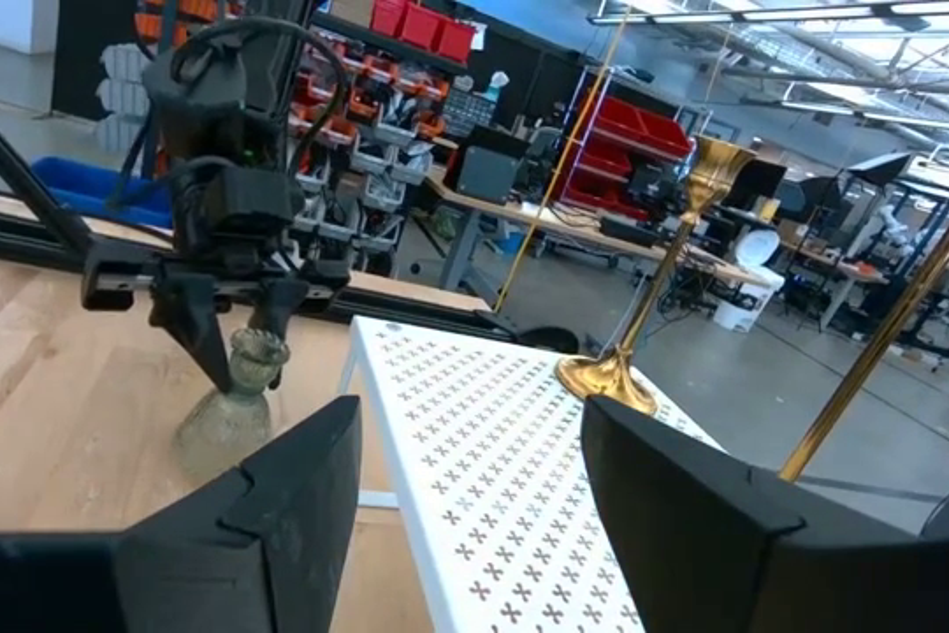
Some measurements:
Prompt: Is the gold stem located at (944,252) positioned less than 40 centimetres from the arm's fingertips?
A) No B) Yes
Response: B) Yes

